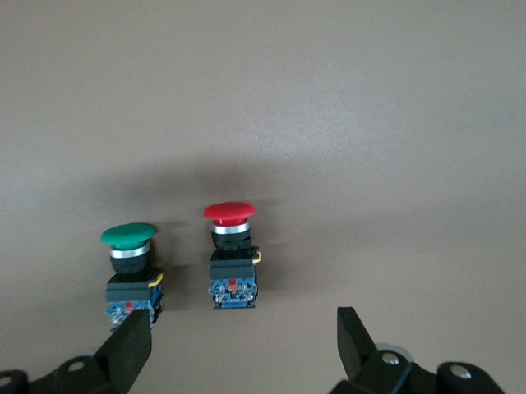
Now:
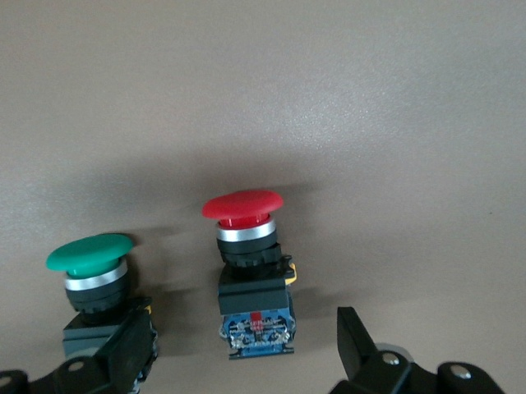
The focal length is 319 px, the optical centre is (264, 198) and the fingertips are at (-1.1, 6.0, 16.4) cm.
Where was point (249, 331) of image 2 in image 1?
[227, 291]
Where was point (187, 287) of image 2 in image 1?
[188, 263]
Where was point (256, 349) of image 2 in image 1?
[231, 303]
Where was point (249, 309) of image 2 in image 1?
[228, 277]
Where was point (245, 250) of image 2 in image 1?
[228, 240]
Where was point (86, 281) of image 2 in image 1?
[124, 253]
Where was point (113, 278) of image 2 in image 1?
[141, 252]
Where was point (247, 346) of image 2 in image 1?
[225, 301]
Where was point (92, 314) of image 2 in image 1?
[127, 274]
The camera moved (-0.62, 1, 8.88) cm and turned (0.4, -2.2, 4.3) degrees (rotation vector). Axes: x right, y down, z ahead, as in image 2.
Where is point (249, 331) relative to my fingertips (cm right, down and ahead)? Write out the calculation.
Same point in image 1: (227, 291)
Lens distortion: small
Corrected for the turn = (227, 291) rotated by (-0.4, 2.2, -4.3) degrees = (246, 295)
Disparity in y = 295 - 331 = -36 px
Pixels from centre = 295 - 198 = 97 px
Depth = (focal length * move down - pixels from centre * move ahead) / disparity = (319 * 1 - 97 * 8.88) / (-36) = (319 - 861.36) / (-36) = -542.36 / (-36) = 15.1 cm
Right of the camera = (x - centre x) * depth / focal length = (249 - 264) * 15.1 / 319 = -0.7 cm
Down from the camera = (y - centre y) * depth / focal length = (331 - 198) * 15.1 / 319 = 6.3 cm
Offset = (right, down, depth) - fingertips = (-0.7, 6.3, 15.1) - (-1.1, 6.0, 16.4) = (0.4, 0.3, -1.3) cm
Is that point where the fingertips would close? yes
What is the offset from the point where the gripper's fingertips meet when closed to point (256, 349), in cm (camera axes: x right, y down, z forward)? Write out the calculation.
Same point in image 1: (231, 303)
Lens distortion: small
Corrected for the turn = (231, 303) rotated by (-0.4, 2.2, -4.3) degrees = (251, 307)
Disparity in y = 307 - 349 = -42 px
Pixels from centre = 307 - 198 = 109 px
Depth = (focal length * move down - pixels from centre * move ahead) / disparity = (319 * 1 - 109 * 8.88) / (-42) = (319 - 967.92) / (-42) = -648.92 / (-42) = 15.5 cm
Right of the camera = (x - centre x) * depth / focal length = (256 - 264) * 15.5 / 319 = -0.4 cm
Down from the camera = (y - centre y) * depth / focal length = (349 - 198) * 15.5 / 319 = 7.3 cm
Offset = (right, down, depth) - fingertips = (-0.4, 7.3, 15.5) - (-1.1, 6.0, 16.4) = (0.7, 1.3, -0.9) cm
Is that point where the fingertips would close? maybe
